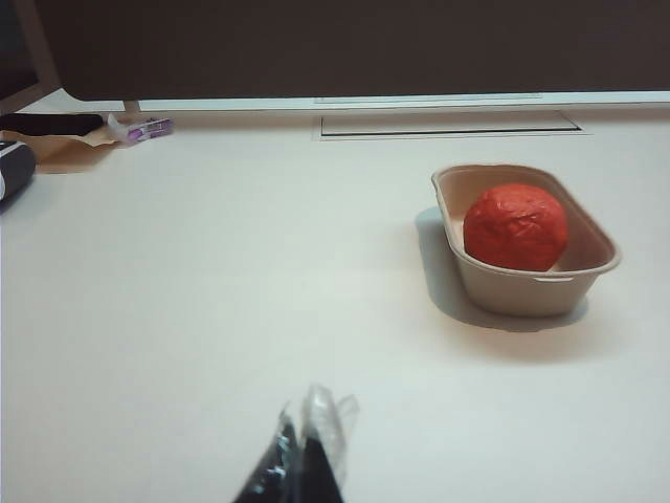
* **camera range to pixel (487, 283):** 0.326 meters
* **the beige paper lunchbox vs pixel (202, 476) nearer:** Pixel (202, 476)
